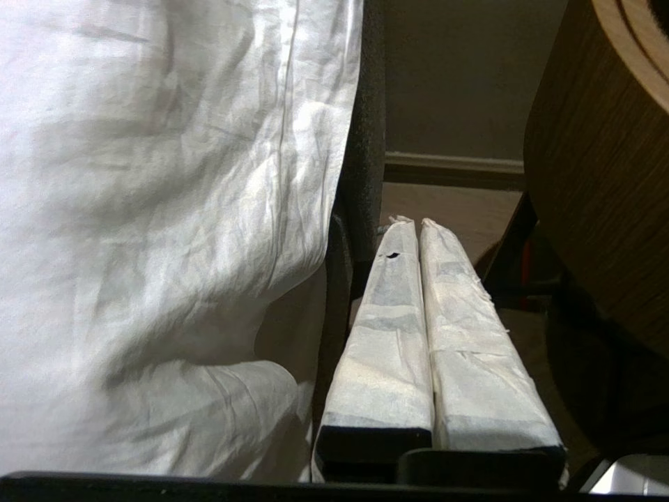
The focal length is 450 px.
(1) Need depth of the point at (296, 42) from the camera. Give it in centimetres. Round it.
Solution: 24 centimetres
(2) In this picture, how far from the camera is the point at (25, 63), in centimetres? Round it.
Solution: 15 centimetres
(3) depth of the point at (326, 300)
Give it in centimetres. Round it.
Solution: 48 centimetres
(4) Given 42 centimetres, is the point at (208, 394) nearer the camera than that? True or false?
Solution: true
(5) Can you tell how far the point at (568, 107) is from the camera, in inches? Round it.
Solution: 11 inches
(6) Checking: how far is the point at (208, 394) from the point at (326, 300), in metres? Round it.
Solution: 0.30 metres
